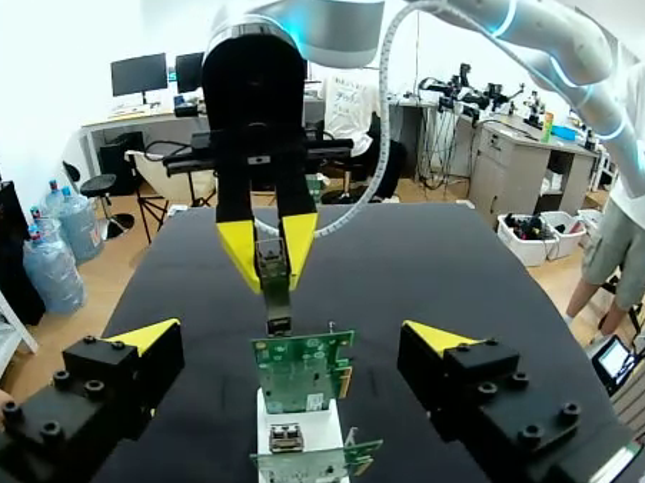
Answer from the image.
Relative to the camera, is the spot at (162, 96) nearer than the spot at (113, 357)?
No.
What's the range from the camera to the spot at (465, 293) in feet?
That's 1.4 feet.
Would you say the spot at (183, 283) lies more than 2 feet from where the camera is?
No.
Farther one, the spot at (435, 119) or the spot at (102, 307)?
The spot at (435, 119), I'd say.
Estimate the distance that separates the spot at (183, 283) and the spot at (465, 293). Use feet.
That's roughly 1.4 feet.
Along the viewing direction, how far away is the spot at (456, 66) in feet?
The camera is 7.8 feet from the spot at (456, 66).
